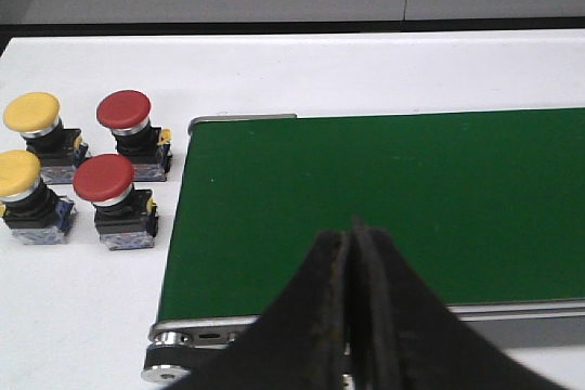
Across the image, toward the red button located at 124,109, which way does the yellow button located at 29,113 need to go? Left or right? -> right
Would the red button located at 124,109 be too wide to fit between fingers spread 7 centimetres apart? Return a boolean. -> false
